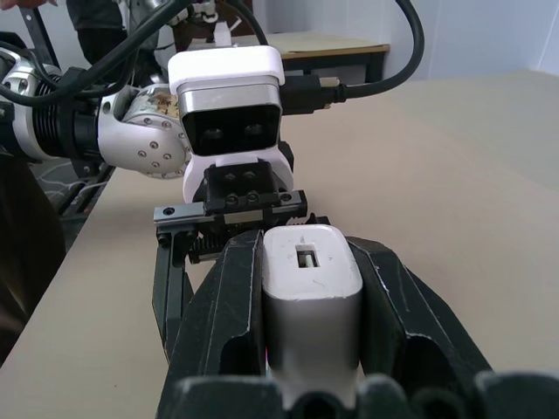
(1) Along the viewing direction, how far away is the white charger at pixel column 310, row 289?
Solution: Approximately 7.2 cm.
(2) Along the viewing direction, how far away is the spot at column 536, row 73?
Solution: Approximately 74.9 cm.
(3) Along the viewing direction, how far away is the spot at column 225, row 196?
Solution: Approximately 16.3 cm.
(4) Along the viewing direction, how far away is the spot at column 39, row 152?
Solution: Approximately 25.3 cm.
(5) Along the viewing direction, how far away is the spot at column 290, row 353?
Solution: Approximately 7.5 cm.
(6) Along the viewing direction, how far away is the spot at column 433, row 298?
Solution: Approximately 6.6 cm.
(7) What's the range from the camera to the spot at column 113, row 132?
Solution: About 24.1 cm from the camera.
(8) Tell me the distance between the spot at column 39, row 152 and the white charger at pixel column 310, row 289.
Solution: Somewhere around 26.3 cm.
